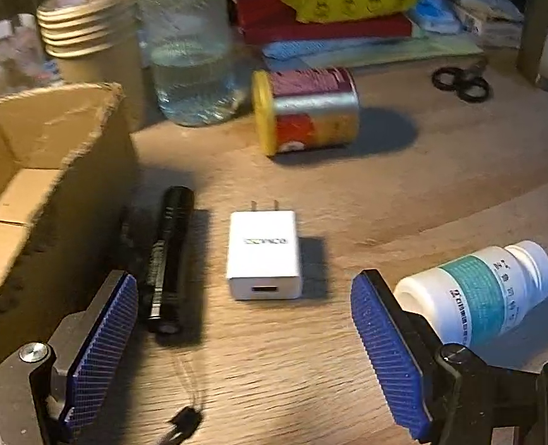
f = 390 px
Please tell me the depth of the spot at (260, 120) as seen from the camera. Say it as you would aloud. Two hundred forty-six millimetres.
I'd like the distance from the camera to the spot at (231, 408). Say it as you would aloud. One hundred fifty-seven millimetres.
Give me the depth of the spot at (103, 27). Say it as you would aloud. Two hundred ten millimetres.
Let me know the depth of the spot at (471, 420). Say it as you would aloud. Fifty-nine millimetres.
